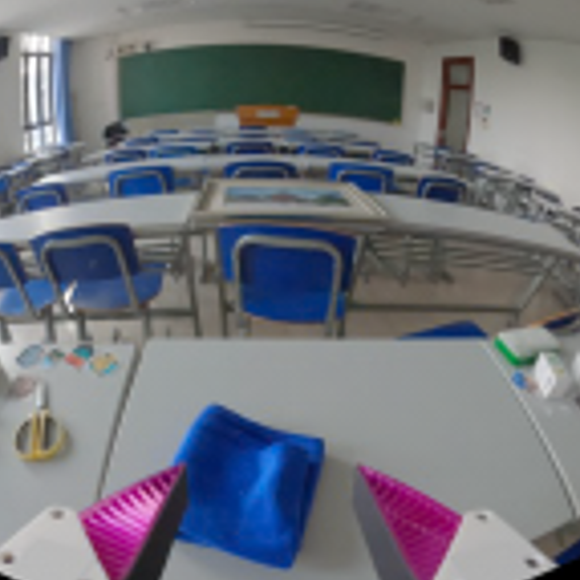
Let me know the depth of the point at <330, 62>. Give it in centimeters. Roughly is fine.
580 centimeters
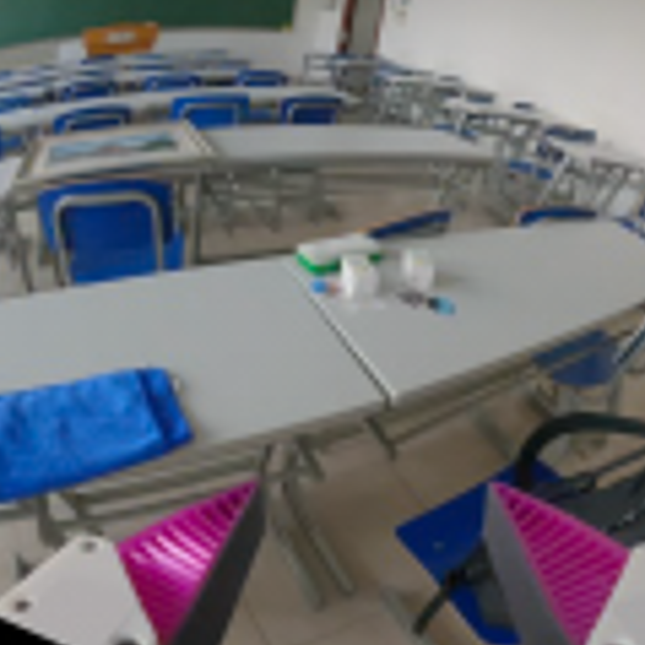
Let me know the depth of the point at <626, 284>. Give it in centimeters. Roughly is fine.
102 centimeters
